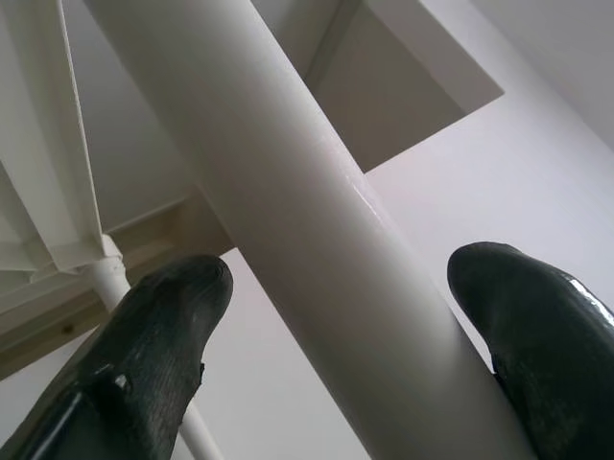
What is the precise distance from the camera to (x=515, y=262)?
7.6 cm

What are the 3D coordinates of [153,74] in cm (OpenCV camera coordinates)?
(-3.3, -3.2, 8.4)

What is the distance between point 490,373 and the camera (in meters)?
0.078

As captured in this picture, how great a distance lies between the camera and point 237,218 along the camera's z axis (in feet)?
0.274

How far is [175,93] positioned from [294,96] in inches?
1.01

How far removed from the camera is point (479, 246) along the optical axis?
0.278 feet

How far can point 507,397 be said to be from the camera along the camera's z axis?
0.237 feet

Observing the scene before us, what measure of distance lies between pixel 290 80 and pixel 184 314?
54 millimetres

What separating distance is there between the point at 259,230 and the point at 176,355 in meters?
0.029

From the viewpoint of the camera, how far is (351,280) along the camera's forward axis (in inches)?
2.97

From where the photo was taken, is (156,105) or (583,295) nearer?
(583,295)

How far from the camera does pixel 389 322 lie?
0.243ft

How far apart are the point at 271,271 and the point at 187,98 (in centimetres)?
4.1

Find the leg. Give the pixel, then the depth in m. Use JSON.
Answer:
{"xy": [318, 240], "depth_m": 0.077}

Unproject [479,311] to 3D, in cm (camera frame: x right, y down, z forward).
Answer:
(3.6, 1.9, 8.0)

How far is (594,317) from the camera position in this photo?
0.062 meters
